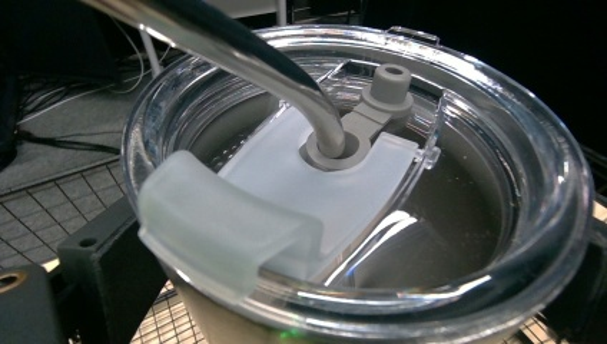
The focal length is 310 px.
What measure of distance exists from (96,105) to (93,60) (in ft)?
0.73

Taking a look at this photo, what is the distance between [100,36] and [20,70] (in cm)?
62.2

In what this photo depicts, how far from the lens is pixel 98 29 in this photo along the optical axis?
131.7 centimetres

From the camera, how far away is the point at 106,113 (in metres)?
1.49

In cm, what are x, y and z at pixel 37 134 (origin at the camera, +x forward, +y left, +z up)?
(139.3, 120.1, 17.3)

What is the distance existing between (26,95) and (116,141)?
27.57 inches

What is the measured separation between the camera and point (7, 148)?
125.8 cm

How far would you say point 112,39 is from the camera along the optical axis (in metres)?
1.59

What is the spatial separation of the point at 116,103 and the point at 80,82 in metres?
0.34

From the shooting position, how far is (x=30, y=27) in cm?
139.8

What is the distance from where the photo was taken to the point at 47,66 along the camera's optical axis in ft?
4.99

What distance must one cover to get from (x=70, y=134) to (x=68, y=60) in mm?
370

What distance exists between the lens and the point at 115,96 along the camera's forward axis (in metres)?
1.59

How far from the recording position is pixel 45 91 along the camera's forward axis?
64.08 inches

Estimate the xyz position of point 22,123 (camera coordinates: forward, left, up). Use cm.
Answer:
(143.8, 131.3, 22.5)

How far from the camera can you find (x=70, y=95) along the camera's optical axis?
1.60 metres

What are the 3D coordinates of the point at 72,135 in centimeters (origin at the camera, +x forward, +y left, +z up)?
(139.0, 104.4, 16.6)
